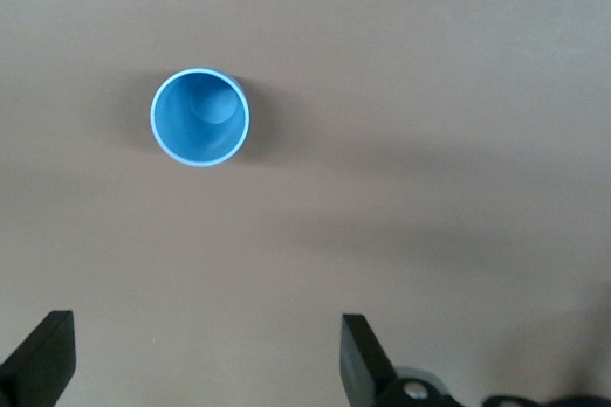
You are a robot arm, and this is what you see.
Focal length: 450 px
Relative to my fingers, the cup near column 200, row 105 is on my left.
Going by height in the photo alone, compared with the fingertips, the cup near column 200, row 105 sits higher.
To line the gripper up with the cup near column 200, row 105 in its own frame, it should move 2.8cm to the left and 7.9cm up.
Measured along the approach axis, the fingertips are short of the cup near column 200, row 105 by 30.6cm.
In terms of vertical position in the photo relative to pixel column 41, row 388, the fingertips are further up.
